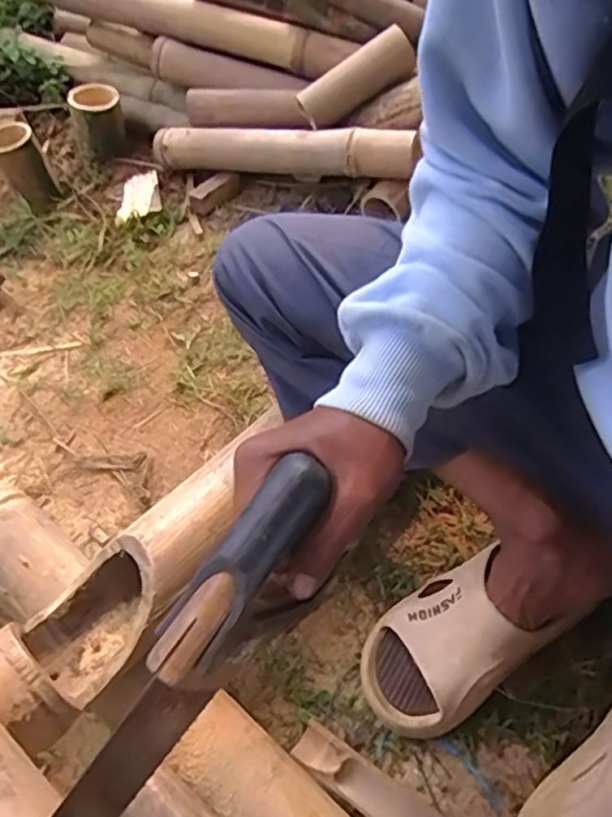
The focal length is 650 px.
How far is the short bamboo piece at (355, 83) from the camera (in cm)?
95.0
